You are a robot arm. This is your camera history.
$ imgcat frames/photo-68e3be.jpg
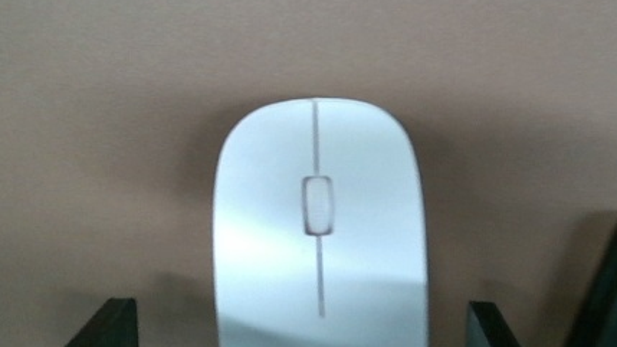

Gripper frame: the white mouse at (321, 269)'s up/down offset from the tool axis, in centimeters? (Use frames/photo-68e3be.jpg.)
1.6 centimetres up
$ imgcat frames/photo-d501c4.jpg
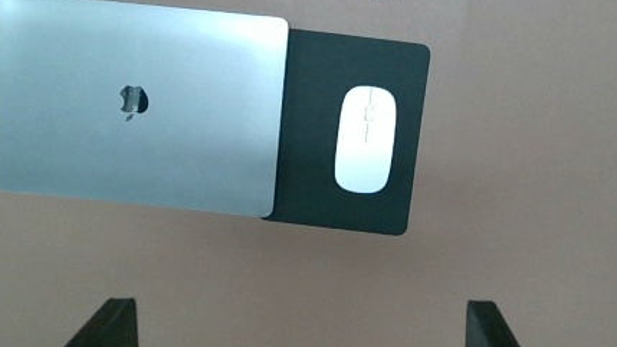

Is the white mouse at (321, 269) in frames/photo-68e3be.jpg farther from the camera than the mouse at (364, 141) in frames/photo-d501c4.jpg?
no
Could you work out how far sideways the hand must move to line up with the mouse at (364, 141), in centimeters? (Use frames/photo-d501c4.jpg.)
3.8 centimetres right
